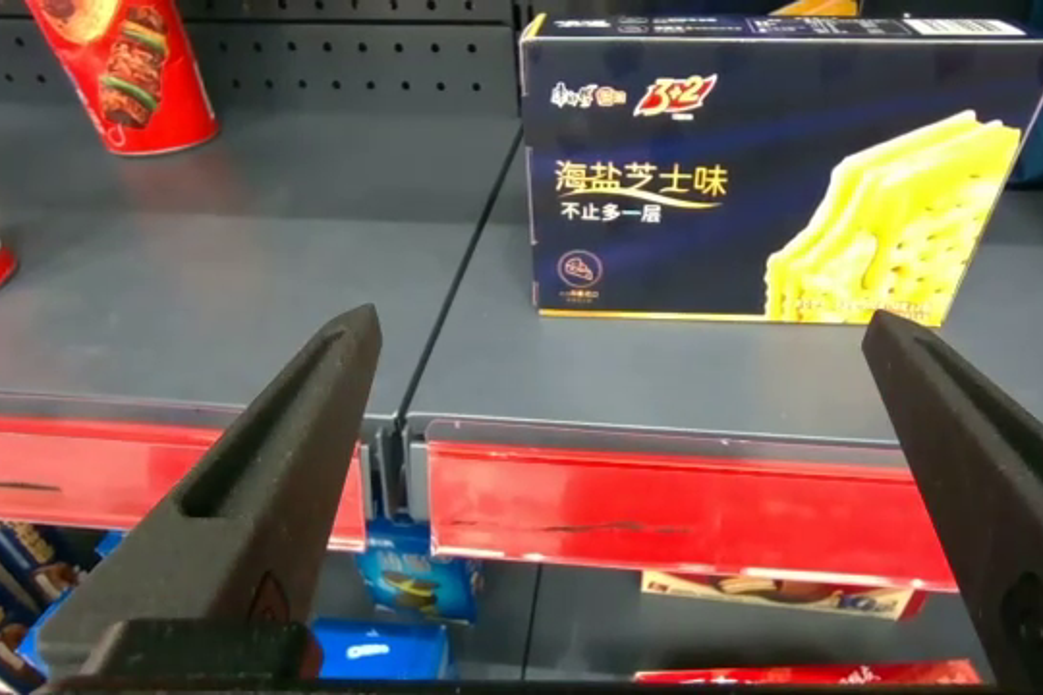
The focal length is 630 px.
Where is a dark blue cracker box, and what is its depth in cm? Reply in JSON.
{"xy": [423, 585], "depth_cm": 54.4}
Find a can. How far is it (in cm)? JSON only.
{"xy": [118, 41], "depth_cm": 34.7}
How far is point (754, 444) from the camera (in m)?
0.207
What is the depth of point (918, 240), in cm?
23.0
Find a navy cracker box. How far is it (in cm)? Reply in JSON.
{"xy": [771, 155], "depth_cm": 21.4}
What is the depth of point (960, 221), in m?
0.224
